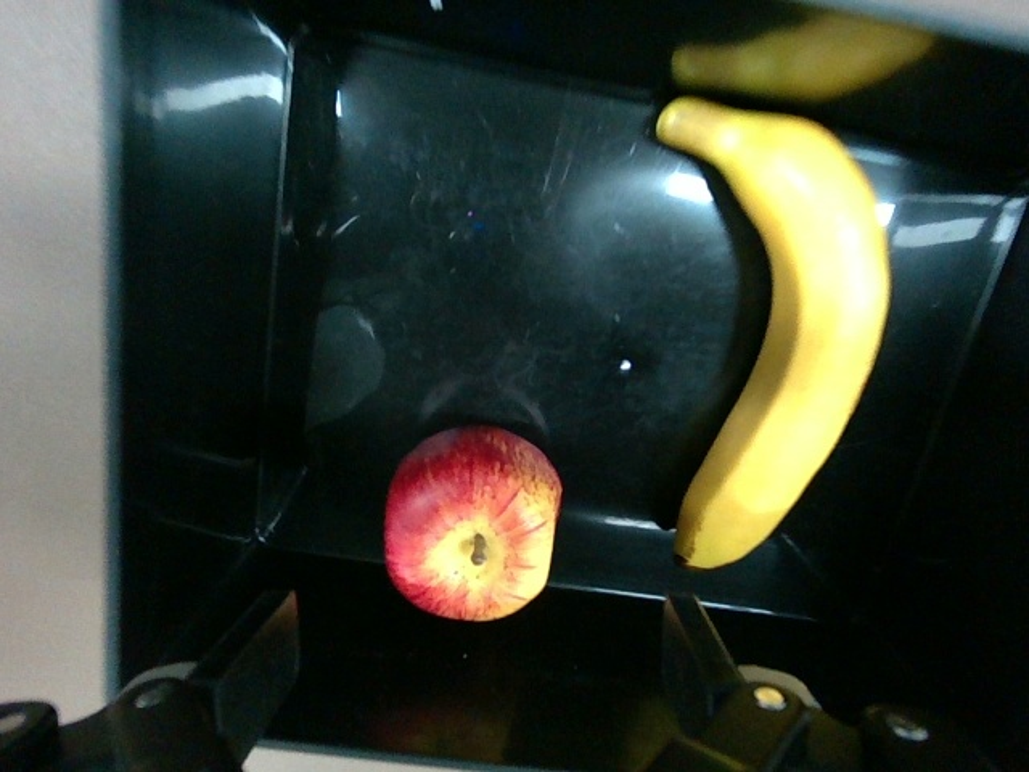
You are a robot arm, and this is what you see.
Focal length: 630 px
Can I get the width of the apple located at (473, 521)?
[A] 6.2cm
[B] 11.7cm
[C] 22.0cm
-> [A]
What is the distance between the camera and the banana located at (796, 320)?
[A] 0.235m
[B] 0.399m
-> [A]
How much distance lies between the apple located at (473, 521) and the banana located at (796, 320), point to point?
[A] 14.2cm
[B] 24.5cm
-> [A]
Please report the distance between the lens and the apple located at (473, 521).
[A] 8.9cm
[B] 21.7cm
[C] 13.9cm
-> [B]
